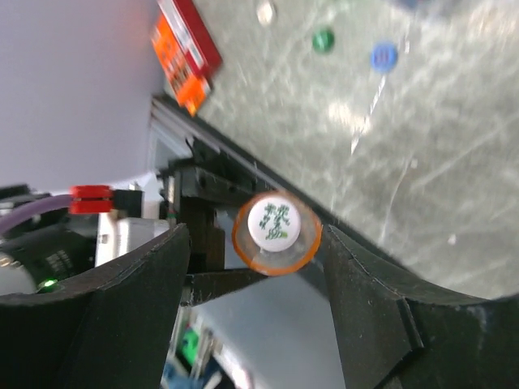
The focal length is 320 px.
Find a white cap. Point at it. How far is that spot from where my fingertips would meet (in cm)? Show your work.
Where the fingertips would meet: pixel (253, 232), depth ≈ 14.9 cm
White cap: pixel (274, 219), depth ≈ 19.4 cm
Ahead = object depth − fingertip depth = 19.4 − 14.9 = 4.5 cm
Right of the fingertips ≈ 1.1 cm
Down from the fingertips ≈ -0.2 cm
Straight-line distance = √(ahead² + right² + down²) = √(4.5² + 1.1² + (-0.2)²) = 4.6 cm
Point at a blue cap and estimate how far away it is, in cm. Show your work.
Pixel: (384, 54)
Edges: (384, 42), (384, 72)
Size in pixels = 72 − 42 = 30 px
Actual size ≈ 3.6 cm
Depth = focal length × actual size ÷ size in pixels = 320 × 3.6 ÷ 30 = 38.4 cm
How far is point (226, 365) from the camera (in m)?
0.86
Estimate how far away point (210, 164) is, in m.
0.65
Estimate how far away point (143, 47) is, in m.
0.71
